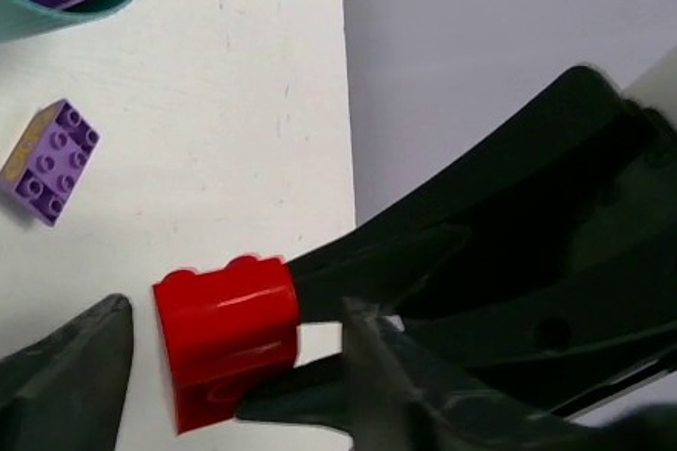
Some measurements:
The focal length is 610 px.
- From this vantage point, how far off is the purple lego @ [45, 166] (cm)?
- approximately 31 centimetres
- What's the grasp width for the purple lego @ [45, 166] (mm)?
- approximately 34 millimetres
